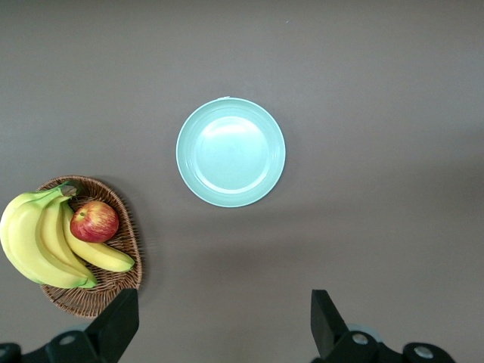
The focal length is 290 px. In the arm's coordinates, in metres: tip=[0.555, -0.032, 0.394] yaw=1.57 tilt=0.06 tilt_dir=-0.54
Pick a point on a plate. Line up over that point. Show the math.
Plate: pixel (231, 147)
Where the gripper would land: (245, 189)
Gap right in the image ≈ -0.025 m
Gap up in the image ≈ 0.079 m
Image right, in the arm's axes = (cos(yaw), sin(yaw)) = (cos(1.57), sin(1.57)) = (0.001, 1.000)
Image up, in the arm's axes = (-sin(yaw), cos(yaw)) = (-1.000, 0.001)
Move = gap right × image right + gap up × image up = -0.025 × (0.001, 1.000) + 0.079 × (-1.000, 0.001) = (-0.079, -0.025) m
Goal = tip + move = (0.555, -0.032) + (-0.079, -0.025) = (0.476, -0.057) m
Length of the move = √((-0.079)² + (-0.025)²) = 0.083 m
Already lined up (within 0.02 m)? 0.083 ≥ 0.02, so no
